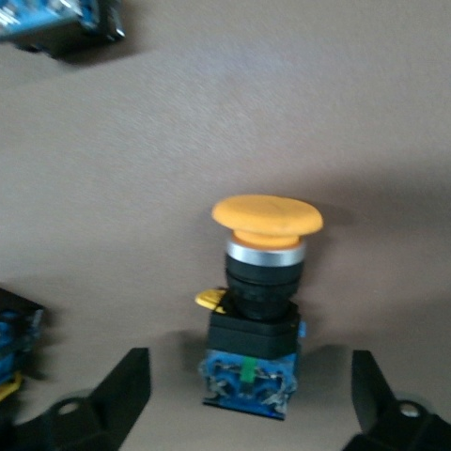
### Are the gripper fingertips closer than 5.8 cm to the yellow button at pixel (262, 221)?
No.

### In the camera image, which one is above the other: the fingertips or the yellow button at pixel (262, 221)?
The yellow button at pixel (262, 221).

